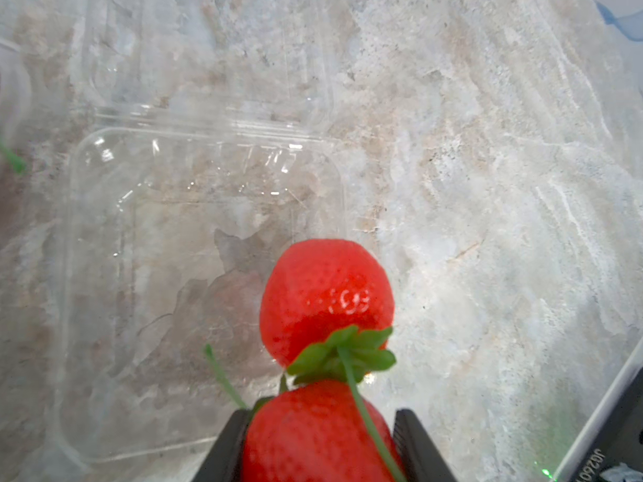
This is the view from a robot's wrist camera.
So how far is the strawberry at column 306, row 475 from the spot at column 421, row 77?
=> 21.2 cm
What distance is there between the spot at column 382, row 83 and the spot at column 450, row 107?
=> 5.0 cm
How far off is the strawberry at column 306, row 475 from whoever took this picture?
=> 7.1 cm
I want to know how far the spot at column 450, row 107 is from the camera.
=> 22.1 cm
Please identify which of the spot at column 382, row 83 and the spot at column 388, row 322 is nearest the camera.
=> The spot at column 388, row 322
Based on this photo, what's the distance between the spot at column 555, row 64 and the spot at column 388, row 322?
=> 27.6 cm
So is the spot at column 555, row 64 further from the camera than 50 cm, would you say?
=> No
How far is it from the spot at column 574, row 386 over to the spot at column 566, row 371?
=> 1.1 cm
